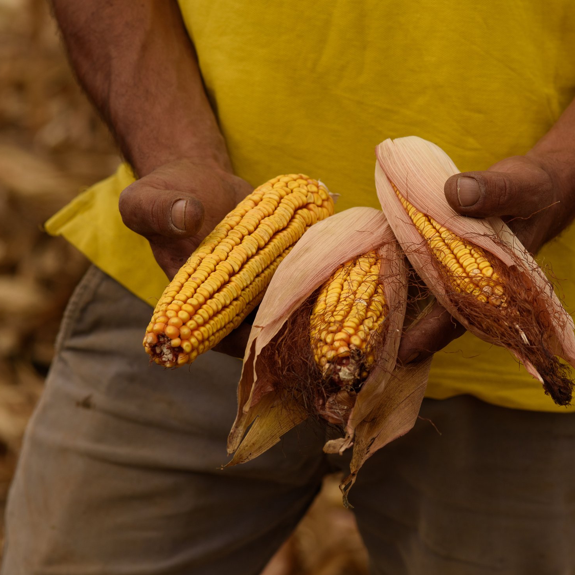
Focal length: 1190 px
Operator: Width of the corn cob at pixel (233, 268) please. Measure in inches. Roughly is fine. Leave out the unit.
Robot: 2
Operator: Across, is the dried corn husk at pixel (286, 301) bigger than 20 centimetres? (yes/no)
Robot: No.
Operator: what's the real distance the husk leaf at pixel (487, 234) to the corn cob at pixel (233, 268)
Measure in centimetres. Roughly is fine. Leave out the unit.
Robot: 15
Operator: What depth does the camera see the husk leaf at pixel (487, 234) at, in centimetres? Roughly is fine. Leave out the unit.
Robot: 70
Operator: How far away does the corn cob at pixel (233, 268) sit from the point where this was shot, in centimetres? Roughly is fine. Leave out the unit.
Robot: 70
